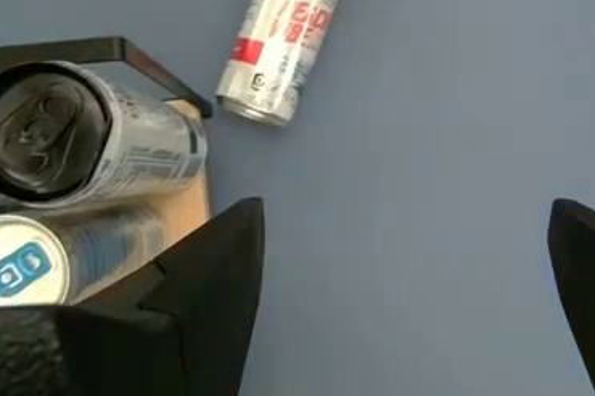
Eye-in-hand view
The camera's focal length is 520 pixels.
(1) fingers -> the white can @ (34, 258): lateral, vertical, depth? Report lengths in mm.
Solution: 146 millimeters left, 67 millimeters down and 82 millimeters forward
